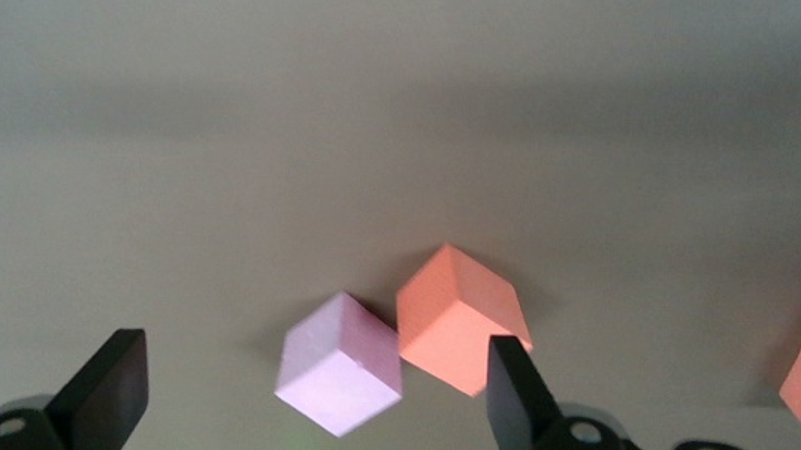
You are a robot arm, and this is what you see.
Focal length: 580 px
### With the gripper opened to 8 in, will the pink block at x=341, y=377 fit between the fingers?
yes

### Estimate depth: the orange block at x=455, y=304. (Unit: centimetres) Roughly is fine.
36 cm

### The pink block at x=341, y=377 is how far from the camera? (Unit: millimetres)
386 mm

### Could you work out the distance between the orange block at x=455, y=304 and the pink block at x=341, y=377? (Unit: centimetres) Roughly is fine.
10 cm

